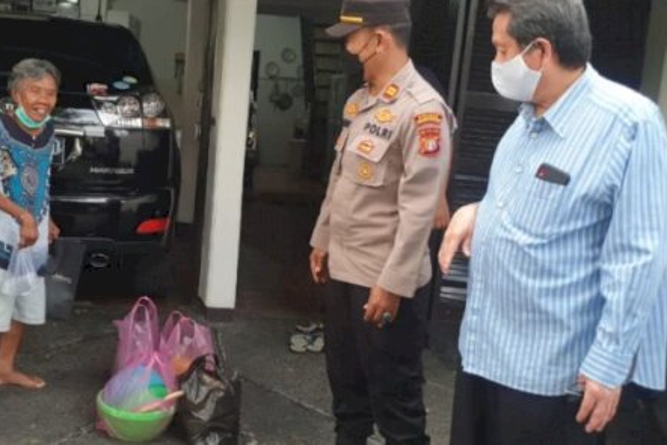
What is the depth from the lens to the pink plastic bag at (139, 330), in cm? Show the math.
Edge pixels: (146, 296), (114, 373)
Actual size across the line of sight: about 37.0 cm
Size in the image = sqrt((146 - 114)^2 + (373 - 296)^2) = 83 px
Focal length: about 770 px
Depth = focal length * actual size / size in the image = 770 * 37.0 / 83 = 343.3 cm
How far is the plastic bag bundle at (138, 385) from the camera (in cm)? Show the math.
Edge pixels: (101, 389), (175, 389)
Actual size across the line of sight: about 30.0 cm
Size in the image = 175 - 101 = 74 px
Depth = focal length * actual size / size in the image = 770 * 30.0 / 74 = 312.2 cm
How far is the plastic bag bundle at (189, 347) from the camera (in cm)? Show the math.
Edge pixels: (178, 310), (178, 377)
Actual size across the line of sight: about 29.2 cm
Size in the image = 377 - 310 = 67 px
Depth = focal length * actual size / size in the image = 770 * 29.2 / 67 = 335.6 cm
